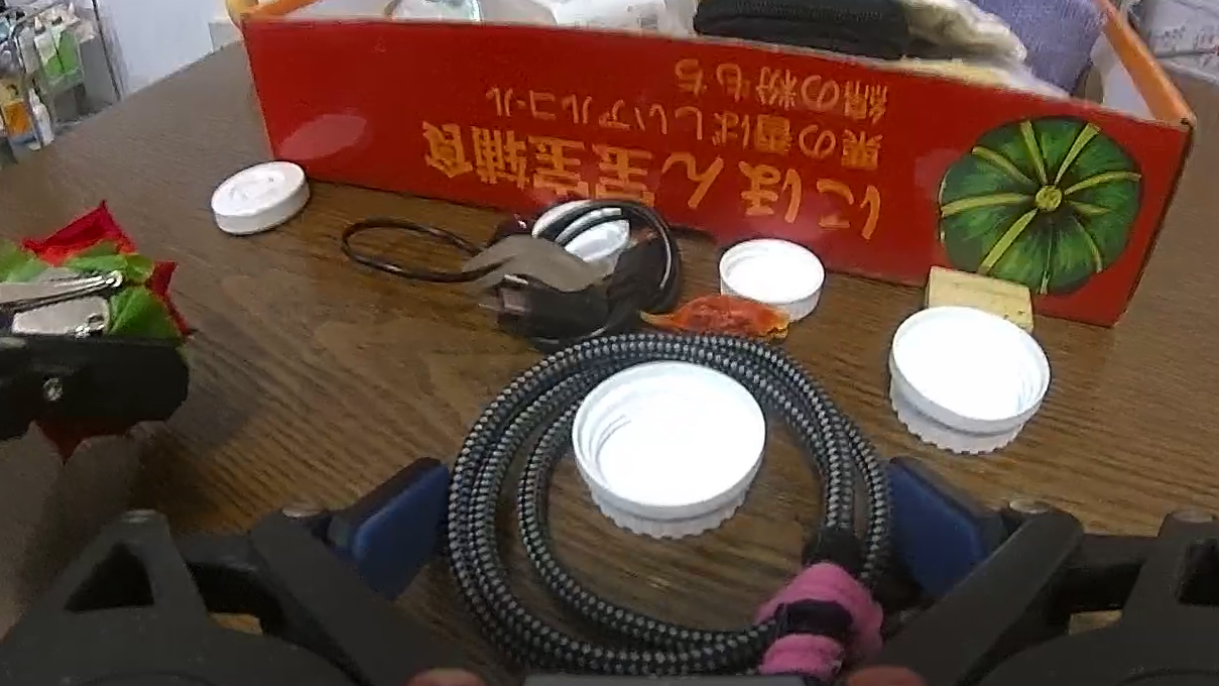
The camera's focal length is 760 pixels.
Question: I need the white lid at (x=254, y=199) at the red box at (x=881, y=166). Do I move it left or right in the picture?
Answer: right

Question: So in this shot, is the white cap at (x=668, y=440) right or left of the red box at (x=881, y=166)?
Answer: left

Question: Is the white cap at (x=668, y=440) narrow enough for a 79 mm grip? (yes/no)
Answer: Yes

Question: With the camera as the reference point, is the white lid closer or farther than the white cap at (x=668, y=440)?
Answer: farther

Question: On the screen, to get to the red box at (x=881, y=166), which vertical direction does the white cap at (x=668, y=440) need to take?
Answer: up

